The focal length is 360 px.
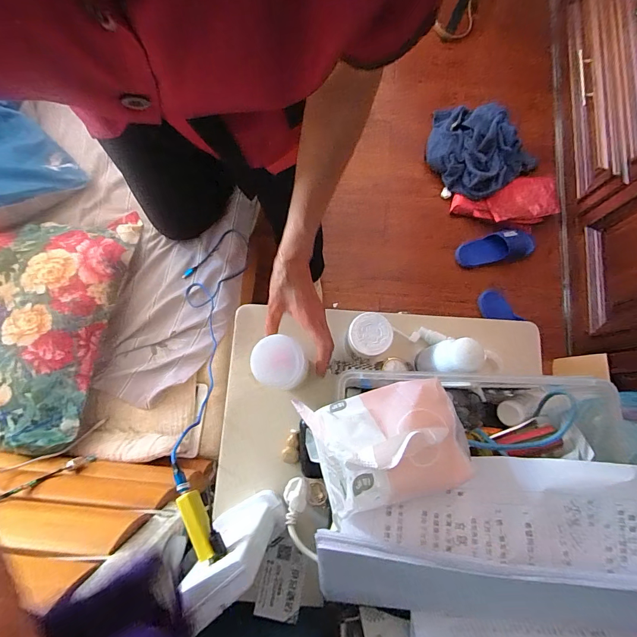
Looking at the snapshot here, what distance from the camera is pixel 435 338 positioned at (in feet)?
1.623

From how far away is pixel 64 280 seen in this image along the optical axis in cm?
63.6

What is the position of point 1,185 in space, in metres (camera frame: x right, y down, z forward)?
(-0.653, -0.275, 0.734)

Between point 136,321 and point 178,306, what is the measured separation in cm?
8.6

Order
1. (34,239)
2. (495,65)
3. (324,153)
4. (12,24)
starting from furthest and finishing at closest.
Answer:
1. (495,65)
2. (34,239)
3. (324,153)
4. (12,24)

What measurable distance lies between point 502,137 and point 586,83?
320 mm

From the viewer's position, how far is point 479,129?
3.881 feet

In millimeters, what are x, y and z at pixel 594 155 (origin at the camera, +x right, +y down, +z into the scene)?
(849, -502, 1096)

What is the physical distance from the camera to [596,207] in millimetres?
1068

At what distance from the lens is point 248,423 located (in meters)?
0.489

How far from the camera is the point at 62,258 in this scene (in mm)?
656

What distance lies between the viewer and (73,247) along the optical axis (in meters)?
0.670

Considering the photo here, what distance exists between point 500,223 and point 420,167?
13.09 inches

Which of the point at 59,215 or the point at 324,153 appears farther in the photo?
the point at 59,215

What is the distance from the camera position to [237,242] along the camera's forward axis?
0.742 metres

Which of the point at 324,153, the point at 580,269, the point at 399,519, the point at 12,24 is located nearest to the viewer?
the point at 12,24

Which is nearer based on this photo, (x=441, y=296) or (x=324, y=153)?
(x=324, y=153)

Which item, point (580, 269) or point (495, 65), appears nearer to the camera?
point (580, 269)

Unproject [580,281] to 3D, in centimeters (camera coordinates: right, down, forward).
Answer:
(81.6, -11.4, 110.8)

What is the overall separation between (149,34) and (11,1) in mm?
59

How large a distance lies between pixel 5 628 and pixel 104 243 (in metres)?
0.681

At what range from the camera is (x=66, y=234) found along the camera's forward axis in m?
0.692

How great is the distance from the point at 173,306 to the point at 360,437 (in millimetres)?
535
